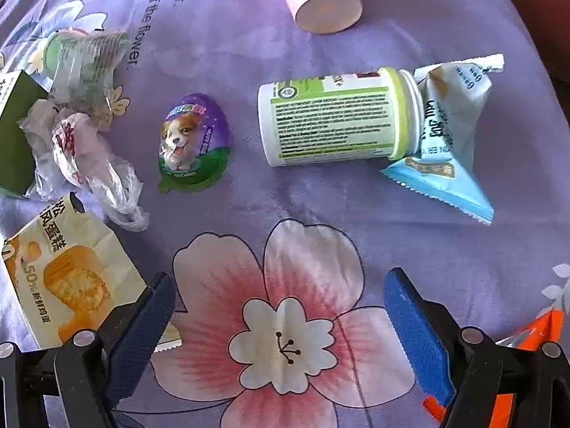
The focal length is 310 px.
**Starting at the middle of the photo, does the path to the blue snack bag seen at (445, 136) head towards or away from the left border?
[1] away from
[2] towards**
1

**Suppose a caption reads 'the green-white canister appears on the right side of the yellow cake wrapper seen at (68, 272)'. Is the caption correct?
[1] yes
[2] no**
1

**To help a person at the camera spot the purple egg wrapper seen at (193, 141), should I tell them it's right or left of the green-white canister?
[1] left
[2] right**
1

**If you spun the picture half a turn, which of the yellow cake wrapper seen at (68, 272) or the green-white canister would sit higher in the frame?
[1] the green-white canister
[2] the yellow cake wrapper**
2

**If objects were handed over in order from the top of the image to the bottom, which of the yellow cake wrapper seen at (68, 272) or the green-white canister would be handed over last?
[1] the green-white canister
[2] the yellow cake wrapper**
2

